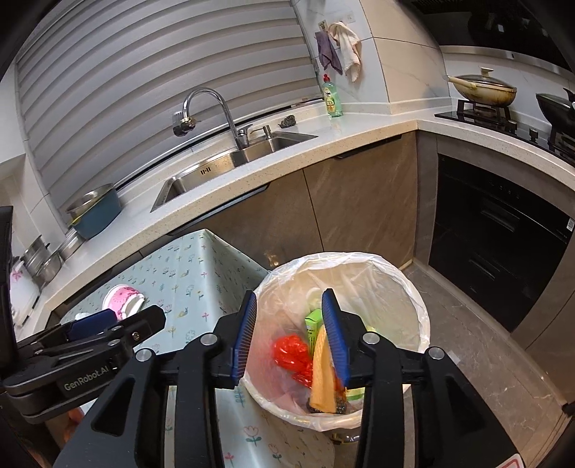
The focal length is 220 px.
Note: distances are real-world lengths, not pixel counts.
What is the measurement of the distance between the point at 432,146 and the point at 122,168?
4.509ft

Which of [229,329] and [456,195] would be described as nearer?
[229,329]

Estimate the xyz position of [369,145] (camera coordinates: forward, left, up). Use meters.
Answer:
(0.628, -0.256, 0.306)

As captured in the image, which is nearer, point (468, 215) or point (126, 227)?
point (126, 227)

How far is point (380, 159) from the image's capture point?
0.672 metres

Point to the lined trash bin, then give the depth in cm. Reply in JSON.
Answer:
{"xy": [411, 290], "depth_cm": 24.8}

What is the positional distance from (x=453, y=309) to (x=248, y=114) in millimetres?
1390

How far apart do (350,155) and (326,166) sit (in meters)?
0.089

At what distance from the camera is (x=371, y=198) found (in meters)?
0.738

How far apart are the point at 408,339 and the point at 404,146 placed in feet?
2.286

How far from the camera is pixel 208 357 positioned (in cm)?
6.8

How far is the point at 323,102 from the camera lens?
1.044m

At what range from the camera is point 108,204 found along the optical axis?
0.693m

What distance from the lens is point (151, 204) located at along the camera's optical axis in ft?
2.097

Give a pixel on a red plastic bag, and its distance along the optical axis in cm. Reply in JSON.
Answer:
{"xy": [291, 351], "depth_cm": 30.7}

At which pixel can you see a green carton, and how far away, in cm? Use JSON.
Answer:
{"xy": [313, 322], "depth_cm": 35.7}

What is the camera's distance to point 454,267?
80.7 cm

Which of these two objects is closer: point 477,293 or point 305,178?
point 305,178

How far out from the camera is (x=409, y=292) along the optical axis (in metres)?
0.249

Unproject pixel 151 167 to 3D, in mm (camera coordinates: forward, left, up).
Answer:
(910, 684, 368)
